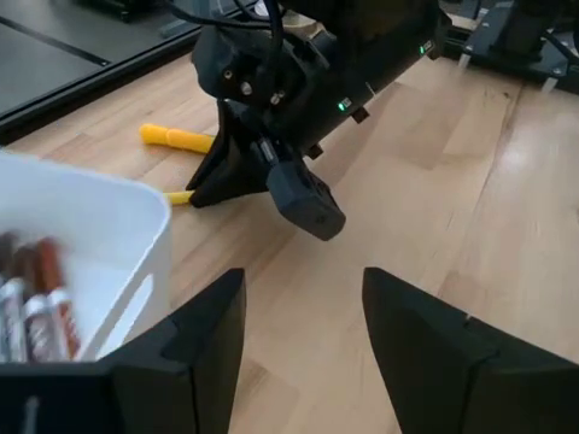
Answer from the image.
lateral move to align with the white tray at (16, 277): left 0.17 meters
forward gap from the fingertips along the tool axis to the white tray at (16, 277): 0.12 meters
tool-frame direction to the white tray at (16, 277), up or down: down
